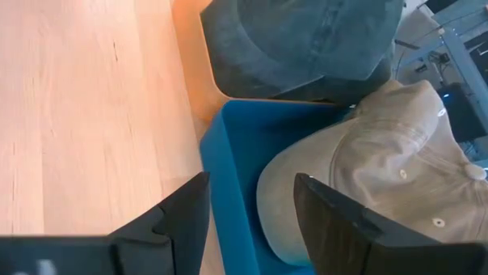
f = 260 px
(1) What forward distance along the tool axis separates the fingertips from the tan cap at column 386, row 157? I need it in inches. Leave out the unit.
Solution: 4.7
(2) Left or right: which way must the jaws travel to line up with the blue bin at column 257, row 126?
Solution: right
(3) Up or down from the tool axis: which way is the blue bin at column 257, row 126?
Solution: down
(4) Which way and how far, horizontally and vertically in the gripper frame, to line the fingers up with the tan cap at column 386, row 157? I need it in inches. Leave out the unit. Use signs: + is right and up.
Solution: +5.2, -1.4
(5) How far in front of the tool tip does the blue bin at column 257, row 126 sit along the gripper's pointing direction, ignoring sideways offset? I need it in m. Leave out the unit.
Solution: 0.213
